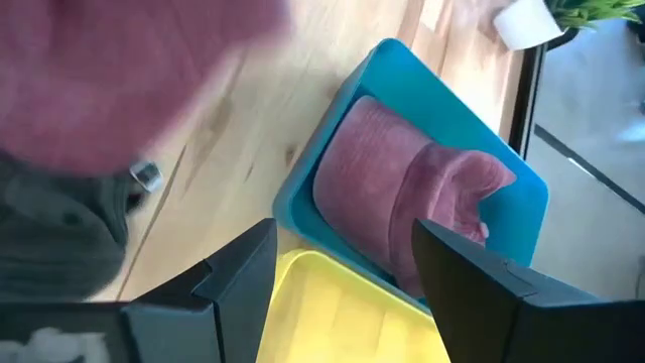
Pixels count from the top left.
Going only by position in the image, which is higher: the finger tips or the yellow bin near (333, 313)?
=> In the image, the finger tips appear higher than the yellow bin near (333, 313).
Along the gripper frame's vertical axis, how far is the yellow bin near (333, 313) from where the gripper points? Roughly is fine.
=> Go 0.16 m down.
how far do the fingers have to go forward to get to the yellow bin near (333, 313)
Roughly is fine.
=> 0.15 m along the approach axis.
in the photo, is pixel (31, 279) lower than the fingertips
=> Yes.
